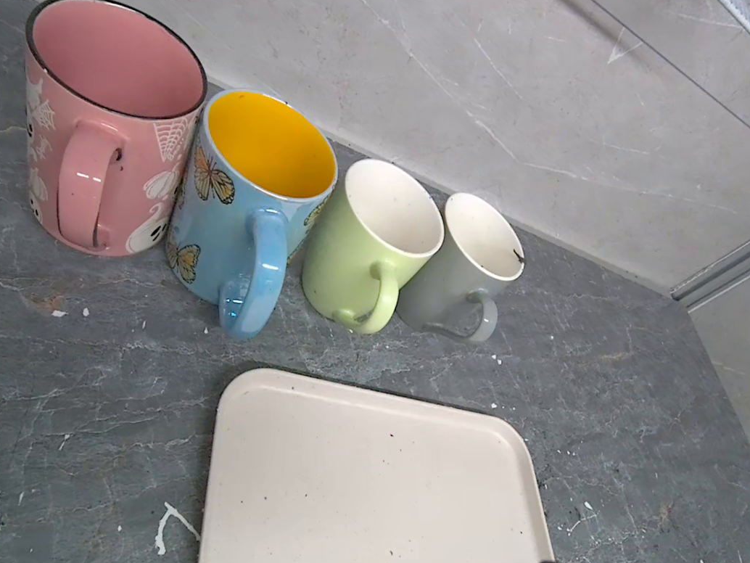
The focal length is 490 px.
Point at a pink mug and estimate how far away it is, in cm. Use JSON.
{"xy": [114, 77], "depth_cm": 29.5}
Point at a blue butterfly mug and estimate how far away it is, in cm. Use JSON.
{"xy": [240, 225], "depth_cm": 28.4}
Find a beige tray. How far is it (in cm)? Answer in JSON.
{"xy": [376, 542], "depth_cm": 32.4}
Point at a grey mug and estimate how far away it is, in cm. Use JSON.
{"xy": [468, 273], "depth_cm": 37.0}
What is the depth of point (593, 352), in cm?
59.1
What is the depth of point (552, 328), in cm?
57.0
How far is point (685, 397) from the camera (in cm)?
65.5
